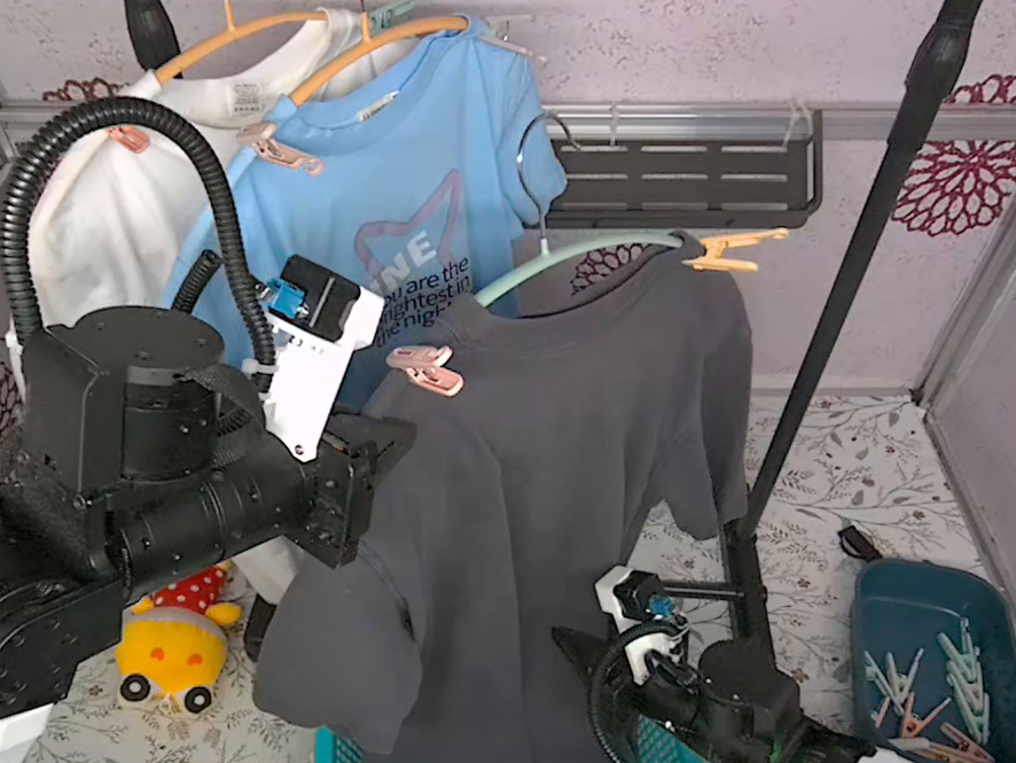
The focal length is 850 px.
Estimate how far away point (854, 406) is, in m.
1.23
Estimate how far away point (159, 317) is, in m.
0.36
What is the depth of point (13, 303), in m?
0.32
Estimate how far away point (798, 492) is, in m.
1.14
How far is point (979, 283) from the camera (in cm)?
112.0
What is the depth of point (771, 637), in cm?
97.3
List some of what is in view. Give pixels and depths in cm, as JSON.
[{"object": "mint green clothespin", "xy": [380, 22], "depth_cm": 69.3}]
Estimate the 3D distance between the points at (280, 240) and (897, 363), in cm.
96.1
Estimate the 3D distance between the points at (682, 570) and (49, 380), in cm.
85.2
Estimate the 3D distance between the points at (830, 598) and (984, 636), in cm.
16.6
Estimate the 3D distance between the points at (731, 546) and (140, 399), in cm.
84.2
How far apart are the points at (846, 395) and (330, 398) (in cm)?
102.4
